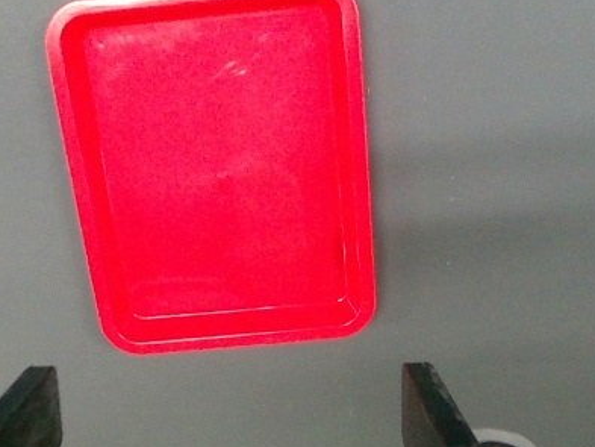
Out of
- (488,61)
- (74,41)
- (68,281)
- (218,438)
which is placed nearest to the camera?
(74,41)

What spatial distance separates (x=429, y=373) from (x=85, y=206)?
0.447 m

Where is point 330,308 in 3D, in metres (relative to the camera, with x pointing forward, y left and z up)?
(0.589, -0.032, -0.083)

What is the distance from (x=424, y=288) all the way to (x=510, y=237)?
0.318 ft

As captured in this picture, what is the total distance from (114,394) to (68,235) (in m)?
0.181

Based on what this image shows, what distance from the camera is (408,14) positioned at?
0.507 meters

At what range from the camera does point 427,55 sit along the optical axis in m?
0.519

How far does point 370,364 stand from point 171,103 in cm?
33.1

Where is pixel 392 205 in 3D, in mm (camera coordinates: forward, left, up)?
(565, -90, 18)

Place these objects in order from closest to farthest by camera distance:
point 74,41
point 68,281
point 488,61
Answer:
point 74,41 → point 488,61 → point 68,281

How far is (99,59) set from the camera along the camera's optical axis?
1.660ft

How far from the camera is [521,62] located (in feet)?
1.722

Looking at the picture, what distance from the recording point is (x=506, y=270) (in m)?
0.593

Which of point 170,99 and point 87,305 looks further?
point 87,305

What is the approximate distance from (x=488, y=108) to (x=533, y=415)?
0.338 metres

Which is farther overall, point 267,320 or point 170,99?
point 267,320

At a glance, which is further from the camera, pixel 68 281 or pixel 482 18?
pixel 68 281

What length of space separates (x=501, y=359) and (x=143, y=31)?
48.1 cm

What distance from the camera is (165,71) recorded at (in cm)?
51.2

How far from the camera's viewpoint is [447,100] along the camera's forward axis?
53.4 cm

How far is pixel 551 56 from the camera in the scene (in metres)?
0.524

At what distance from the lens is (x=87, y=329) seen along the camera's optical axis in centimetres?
59.7

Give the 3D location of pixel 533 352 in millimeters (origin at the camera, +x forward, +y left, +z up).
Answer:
(625, -243, -131)
